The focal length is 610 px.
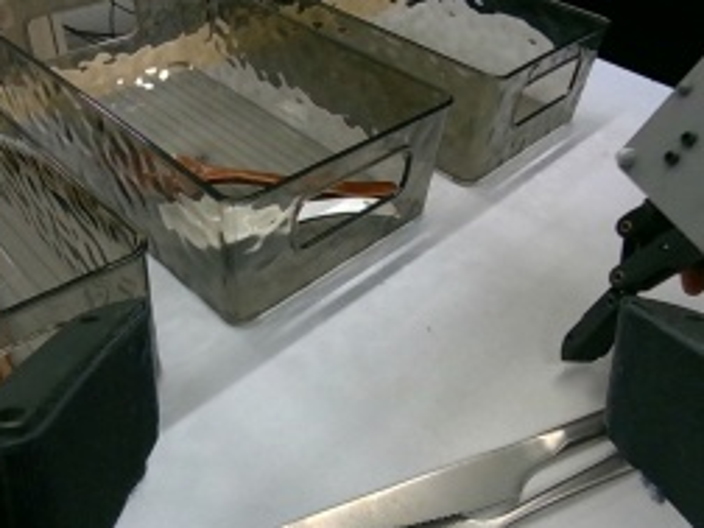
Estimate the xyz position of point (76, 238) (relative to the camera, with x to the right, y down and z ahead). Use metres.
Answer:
(-0.127, -0.011, 0.275)

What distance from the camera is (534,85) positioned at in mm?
400

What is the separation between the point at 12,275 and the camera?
0.983 ft

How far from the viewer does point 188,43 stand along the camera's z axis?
47.1cm

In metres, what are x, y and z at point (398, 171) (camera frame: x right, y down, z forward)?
(0.026, -0.053, 0.352)

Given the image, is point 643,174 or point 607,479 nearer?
point 643,174

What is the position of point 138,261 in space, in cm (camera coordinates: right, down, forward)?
(-7.7, -0.1, 21.6)

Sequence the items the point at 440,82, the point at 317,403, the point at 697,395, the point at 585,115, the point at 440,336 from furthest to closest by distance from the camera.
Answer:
1. the point at 585,115
2. the point at 440,82
3. the point at 440,336
4. the point at 317,403
5. the point at 697,395

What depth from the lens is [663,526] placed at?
0.790ft

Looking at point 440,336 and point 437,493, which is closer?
point 437,493

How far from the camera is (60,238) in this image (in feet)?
0.96

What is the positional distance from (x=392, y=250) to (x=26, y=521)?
0.969 ft

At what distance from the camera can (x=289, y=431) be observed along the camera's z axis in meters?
0.26

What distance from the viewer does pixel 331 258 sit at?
31.8cm

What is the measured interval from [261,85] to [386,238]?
6.44 inches

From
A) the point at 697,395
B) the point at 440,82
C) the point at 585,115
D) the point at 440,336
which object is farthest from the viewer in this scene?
the point at 585,115

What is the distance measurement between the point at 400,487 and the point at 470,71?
24.0cm

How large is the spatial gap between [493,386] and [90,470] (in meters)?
0.23

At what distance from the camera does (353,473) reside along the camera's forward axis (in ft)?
0.80

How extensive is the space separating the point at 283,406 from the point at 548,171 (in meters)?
0.27

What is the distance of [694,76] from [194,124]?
319mm

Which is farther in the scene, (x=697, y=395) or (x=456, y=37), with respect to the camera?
(x=456, y=37)

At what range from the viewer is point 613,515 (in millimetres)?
242
